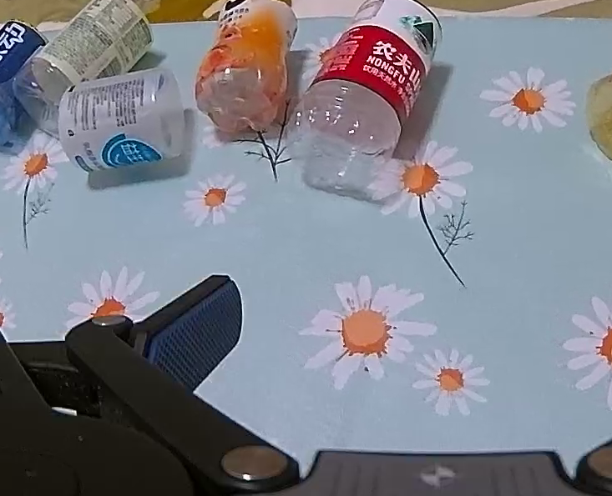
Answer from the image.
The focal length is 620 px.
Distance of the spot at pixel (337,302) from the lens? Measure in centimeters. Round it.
About 34 centimeters.
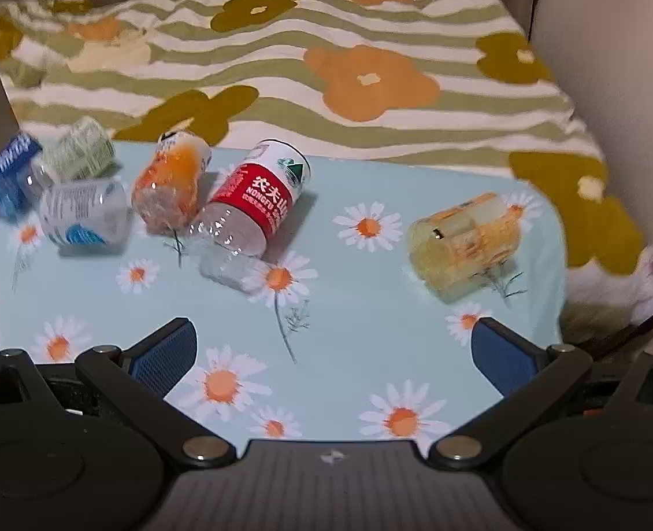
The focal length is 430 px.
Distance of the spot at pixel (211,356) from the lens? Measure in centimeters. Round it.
About 32 centimeters.
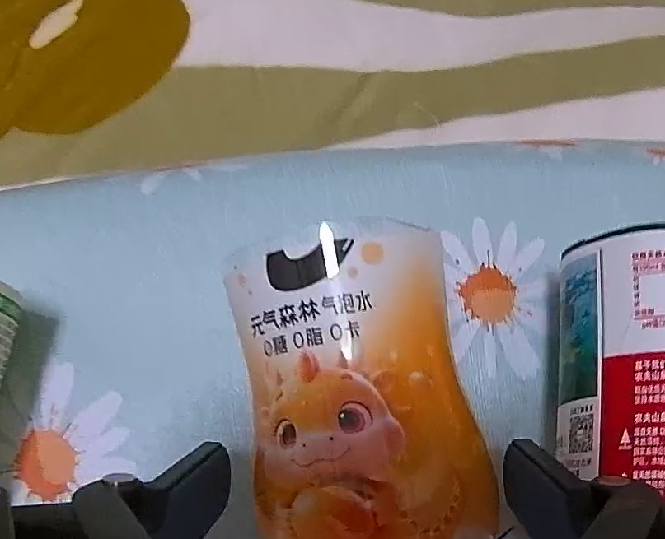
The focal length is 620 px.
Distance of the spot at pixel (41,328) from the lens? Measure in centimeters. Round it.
About 18 centimeters.
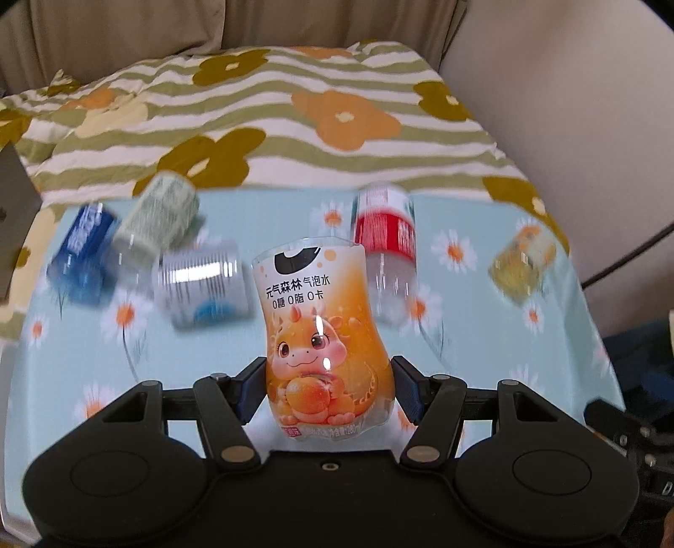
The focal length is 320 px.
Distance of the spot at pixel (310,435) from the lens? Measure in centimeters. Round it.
About 12 centimeters.
